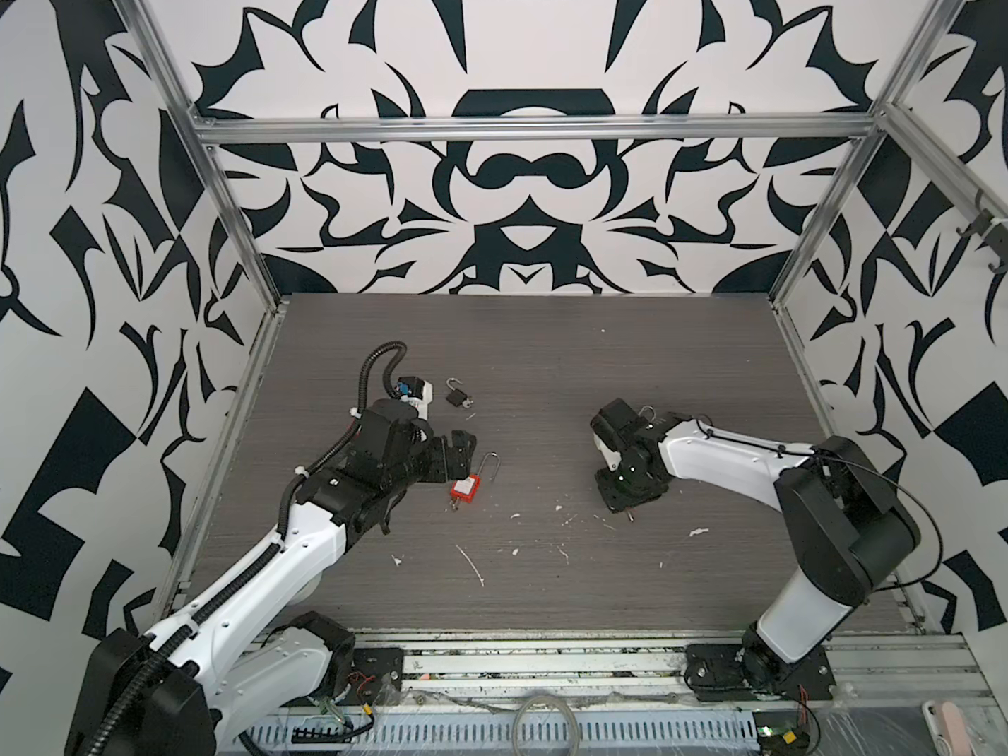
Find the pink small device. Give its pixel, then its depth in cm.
(945, 722), 68.9 cm
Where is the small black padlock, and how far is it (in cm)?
(456, 396), 106.6 cm
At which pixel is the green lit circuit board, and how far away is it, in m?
(781, 735), 0.715 m
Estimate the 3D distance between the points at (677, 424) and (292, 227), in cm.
88.6
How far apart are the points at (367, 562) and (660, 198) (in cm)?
88.4
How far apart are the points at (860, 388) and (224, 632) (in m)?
1.086
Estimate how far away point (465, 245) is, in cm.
118.2
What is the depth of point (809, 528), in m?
0.478
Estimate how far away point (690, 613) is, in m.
0.814
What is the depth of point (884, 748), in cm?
70.1
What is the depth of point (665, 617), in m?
0.809
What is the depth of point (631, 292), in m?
1.291
